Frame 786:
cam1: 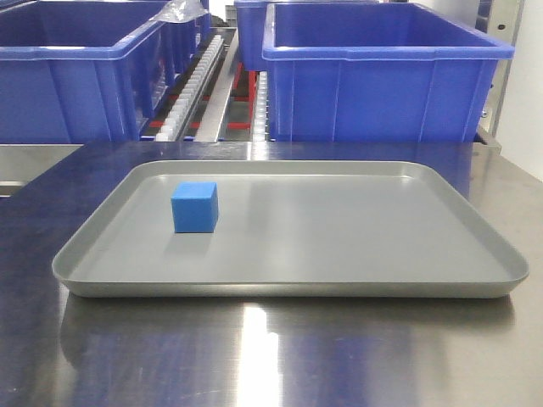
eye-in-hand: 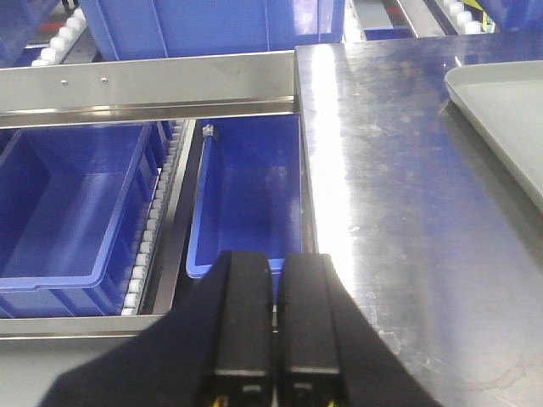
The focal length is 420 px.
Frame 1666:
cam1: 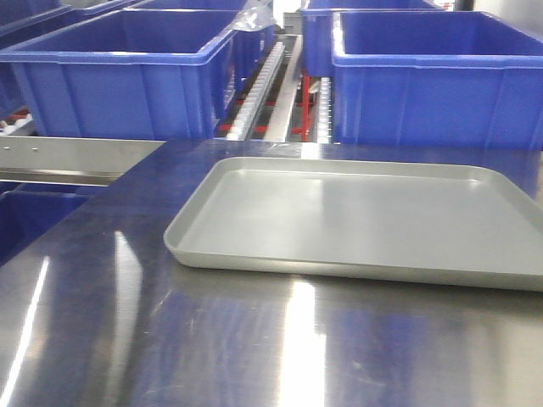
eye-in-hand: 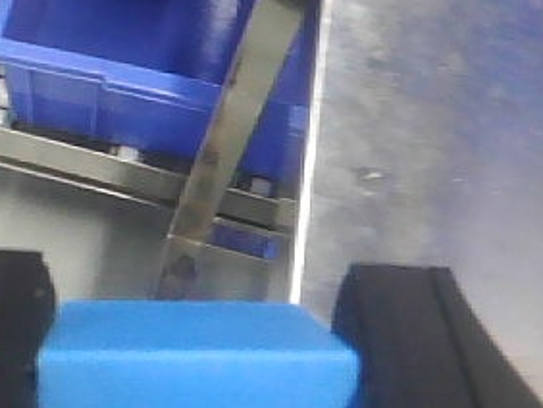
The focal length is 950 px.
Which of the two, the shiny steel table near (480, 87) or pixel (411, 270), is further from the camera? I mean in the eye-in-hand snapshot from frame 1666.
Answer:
As for the shiny steel table near (480, 87) and pixel (411, 270), the farther away is the shiny steel table near (480, 87).
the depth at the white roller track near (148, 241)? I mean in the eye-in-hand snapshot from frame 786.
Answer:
The white roller track near (148, 241) is at a depth of 100.0 cm.
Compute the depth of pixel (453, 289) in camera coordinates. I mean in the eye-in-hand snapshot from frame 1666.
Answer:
Looking through the camera, pixel (453, 289) is about 11.3 cm away.
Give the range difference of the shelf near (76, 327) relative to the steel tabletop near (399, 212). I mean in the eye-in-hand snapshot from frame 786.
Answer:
The camera's distance to the shelf near (76, 327) is greater than its distance to the steel tabletop near (399, 212) by 59.2 cm.
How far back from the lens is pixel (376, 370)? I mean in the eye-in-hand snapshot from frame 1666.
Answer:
From the lens, pixel (376, 370) is about 9.8 cm away.
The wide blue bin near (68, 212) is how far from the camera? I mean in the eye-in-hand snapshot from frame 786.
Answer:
The distance between the lens and the wide blue bin near (68, 212) is 105.5 cm.
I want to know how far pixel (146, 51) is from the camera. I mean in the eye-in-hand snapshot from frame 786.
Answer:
Measured from the camera, pixel (146, 51) is 54.3 cm away.
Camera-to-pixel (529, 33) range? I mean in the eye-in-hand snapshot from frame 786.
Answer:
From the look of it, pixel (529, 33) is 49.2 cm from the camera.
